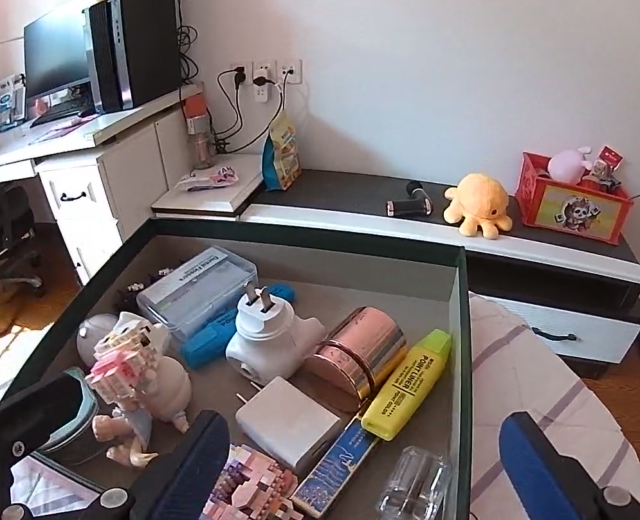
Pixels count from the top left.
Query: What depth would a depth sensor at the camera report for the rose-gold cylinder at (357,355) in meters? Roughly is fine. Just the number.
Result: 0.22
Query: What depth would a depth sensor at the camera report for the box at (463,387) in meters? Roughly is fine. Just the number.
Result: 0.19
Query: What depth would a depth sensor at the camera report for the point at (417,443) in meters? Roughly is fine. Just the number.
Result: 0.21
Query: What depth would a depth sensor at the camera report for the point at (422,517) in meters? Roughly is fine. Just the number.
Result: 0.16
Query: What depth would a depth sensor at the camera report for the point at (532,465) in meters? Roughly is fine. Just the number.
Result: 0.08
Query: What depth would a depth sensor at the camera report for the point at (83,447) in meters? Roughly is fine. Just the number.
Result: 0.20
